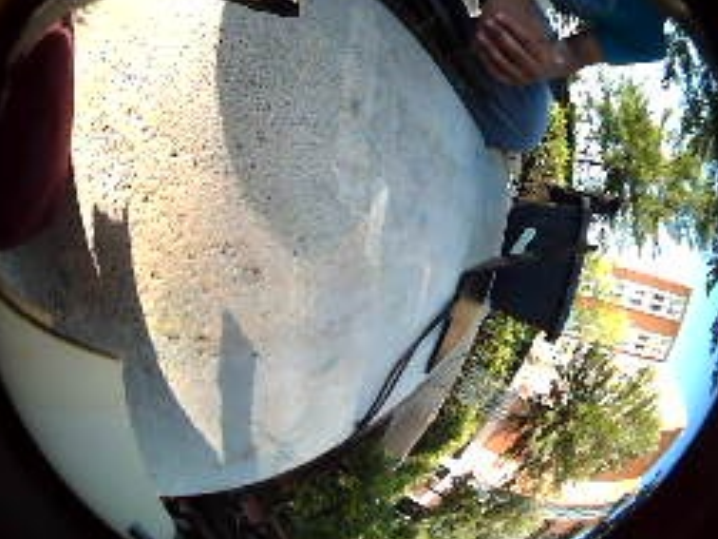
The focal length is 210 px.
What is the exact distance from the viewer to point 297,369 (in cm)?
17.6

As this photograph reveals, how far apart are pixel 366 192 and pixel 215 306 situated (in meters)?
0.132

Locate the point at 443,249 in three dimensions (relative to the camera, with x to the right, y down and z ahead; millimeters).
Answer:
(122, -25, 299)

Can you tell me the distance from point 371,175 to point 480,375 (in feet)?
16.154

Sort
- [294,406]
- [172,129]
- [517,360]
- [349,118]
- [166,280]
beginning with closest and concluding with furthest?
1. [172,129]
2. [166,280]
3. [349,118]
4. [294,406]
5. [517,360]

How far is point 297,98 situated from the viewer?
0.321 feet

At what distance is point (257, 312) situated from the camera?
0.435 feet

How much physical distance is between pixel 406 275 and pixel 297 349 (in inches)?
5.48

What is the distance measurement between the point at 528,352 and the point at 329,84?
6.201 meters

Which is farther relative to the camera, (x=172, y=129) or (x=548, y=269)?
(x=548, y=269)

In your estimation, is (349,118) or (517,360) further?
(517,360)

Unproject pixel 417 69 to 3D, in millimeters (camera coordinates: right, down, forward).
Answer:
(63, -202, 155)

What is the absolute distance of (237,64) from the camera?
6.7 cm

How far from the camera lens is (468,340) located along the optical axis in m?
3.370

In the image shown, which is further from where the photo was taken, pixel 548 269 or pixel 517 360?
pixel 517 360

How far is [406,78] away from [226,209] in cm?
19.7

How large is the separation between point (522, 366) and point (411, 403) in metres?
3.983

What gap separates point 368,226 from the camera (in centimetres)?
17.7

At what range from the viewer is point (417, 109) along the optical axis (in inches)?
6.81

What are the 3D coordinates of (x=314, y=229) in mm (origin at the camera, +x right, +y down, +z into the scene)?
(-30, -26, 141)

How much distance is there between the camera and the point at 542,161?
9.537ft

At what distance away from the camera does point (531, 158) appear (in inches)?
120.93

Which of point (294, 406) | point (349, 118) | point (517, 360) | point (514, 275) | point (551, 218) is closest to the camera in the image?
point (349, 118)
